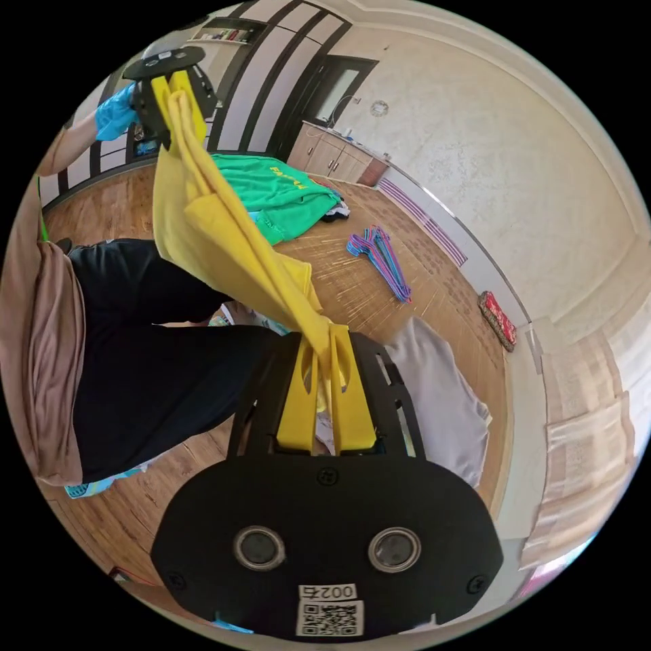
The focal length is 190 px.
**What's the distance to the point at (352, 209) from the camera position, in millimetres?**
971

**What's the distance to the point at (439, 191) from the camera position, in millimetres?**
1359

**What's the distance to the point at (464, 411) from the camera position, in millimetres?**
287

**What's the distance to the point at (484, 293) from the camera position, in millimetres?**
1432

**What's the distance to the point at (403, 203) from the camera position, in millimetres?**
1611

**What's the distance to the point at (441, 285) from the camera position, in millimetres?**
1038

